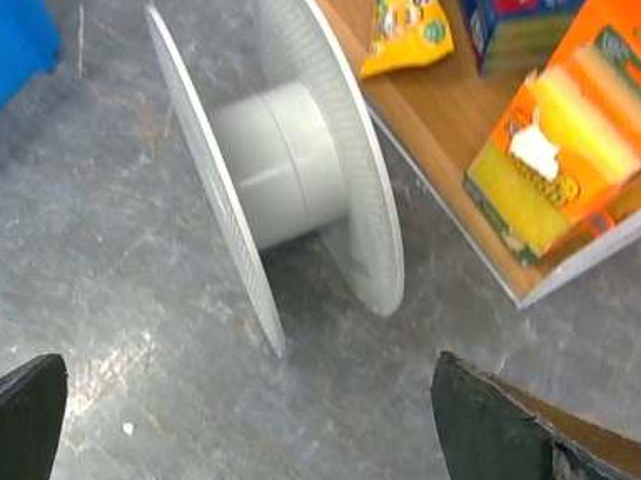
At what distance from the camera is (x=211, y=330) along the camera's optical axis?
0.43 meters

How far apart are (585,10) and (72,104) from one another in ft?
1.16

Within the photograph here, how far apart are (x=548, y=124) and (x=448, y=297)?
0.457 ft

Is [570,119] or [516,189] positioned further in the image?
[516,189]

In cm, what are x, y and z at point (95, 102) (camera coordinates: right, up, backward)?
(-17.3, 10.6, -49.6)

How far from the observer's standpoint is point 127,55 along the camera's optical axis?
51.2 cm

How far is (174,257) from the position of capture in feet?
1.48

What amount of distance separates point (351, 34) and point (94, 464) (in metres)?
0.36

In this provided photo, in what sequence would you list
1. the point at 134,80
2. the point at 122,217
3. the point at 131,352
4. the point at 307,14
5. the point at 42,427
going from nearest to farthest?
1. the point at 42,427
2. the point at 307,14
3. the point at 131,352
4. the point at 122,217
5. the point at 134,80

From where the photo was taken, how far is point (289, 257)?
0.46m

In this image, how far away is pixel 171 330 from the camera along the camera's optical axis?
0.43 meters

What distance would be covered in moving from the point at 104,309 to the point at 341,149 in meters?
0.21

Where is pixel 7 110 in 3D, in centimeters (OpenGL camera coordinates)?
(-24.2, 10.1, -49.1)

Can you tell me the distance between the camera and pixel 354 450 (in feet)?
1.34

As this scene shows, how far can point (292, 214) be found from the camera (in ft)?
1.12

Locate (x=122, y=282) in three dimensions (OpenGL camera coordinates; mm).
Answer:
(-138, -30, -444)

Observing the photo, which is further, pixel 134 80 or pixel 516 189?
pixel 134 80

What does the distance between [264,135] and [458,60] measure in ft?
0.75

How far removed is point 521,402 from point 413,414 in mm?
318

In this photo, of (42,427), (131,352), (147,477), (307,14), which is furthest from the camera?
(131,352)

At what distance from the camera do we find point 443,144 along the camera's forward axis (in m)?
0.48

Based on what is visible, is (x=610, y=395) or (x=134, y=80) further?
(x=134, y=80)

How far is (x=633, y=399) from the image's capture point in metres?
0.43
